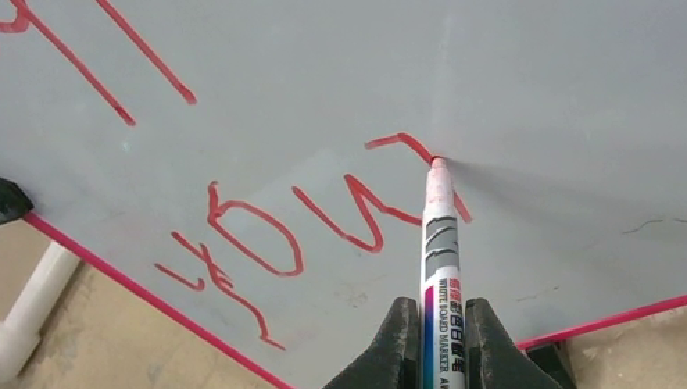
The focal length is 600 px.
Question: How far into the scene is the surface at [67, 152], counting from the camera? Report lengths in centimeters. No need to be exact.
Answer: Roughly 22 cm from the viewpoint.

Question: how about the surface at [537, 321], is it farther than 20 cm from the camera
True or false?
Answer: true

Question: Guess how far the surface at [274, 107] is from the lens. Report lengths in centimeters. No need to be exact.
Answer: Estimated at 20 cm.

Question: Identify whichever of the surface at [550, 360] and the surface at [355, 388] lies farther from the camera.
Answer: The farther one is the surface at [550, 360].

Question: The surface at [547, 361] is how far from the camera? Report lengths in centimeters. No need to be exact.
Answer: The depth is 26 cm.

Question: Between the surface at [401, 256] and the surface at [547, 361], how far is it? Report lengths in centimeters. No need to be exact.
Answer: Just about 9 cm.

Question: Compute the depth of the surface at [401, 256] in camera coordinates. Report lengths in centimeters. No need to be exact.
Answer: 24 cm from the camera.

